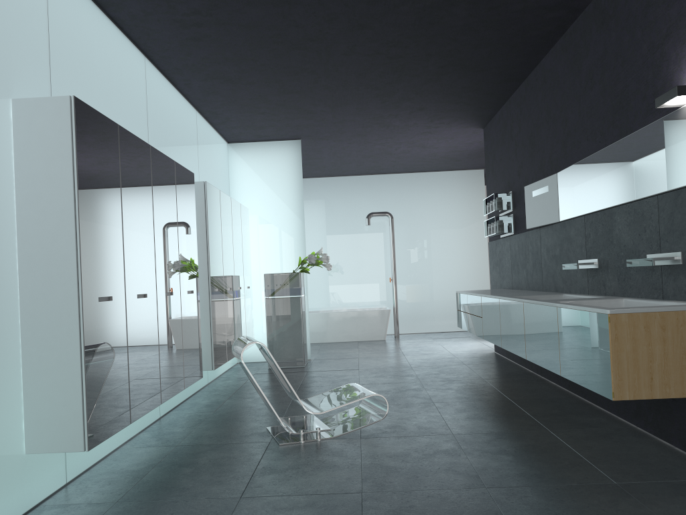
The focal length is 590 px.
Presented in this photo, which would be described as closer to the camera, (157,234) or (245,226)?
(157,234)

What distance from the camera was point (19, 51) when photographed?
3.84 metres

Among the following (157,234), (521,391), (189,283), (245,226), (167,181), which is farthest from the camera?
(245,226)

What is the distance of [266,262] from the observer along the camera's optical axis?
33.4 ft

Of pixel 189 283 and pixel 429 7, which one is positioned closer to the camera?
pixel 429 7

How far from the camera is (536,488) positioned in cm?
367

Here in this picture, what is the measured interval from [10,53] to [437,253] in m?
11.1

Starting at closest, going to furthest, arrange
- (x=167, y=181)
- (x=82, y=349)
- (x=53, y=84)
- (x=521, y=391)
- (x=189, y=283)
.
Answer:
(x=82, y=349) → (x=53, y=84) → (x=167, y=181) → (x=189, y=283) → (x=521, y=391)

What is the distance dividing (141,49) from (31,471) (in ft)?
13.8

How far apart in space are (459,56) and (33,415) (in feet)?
18.1

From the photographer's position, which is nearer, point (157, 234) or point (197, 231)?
point (157, 234)

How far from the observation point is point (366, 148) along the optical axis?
1119cm

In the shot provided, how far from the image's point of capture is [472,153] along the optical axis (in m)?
12.2

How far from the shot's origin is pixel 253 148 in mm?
10198

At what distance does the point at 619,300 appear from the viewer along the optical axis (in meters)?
4.84

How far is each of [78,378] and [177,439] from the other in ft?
5.89

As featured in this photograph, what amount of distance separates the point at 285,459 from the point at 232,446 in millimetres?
659

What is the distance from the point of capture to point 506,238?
886 cm

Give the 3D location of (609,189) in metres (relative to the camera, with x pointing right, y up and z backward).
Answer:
(2.32, 0.71, -5.18)

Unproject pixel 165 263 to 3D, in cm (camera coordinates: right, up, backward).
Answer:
(-159, 6, -534)

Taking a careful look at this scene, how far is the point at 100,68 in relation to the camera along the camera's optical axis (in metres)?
5.09

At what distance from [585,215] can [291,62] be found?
3.54m

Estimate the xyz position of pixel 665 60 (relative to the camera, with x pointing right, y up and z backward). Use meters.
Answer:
(2.30, 1.50, -4.24)
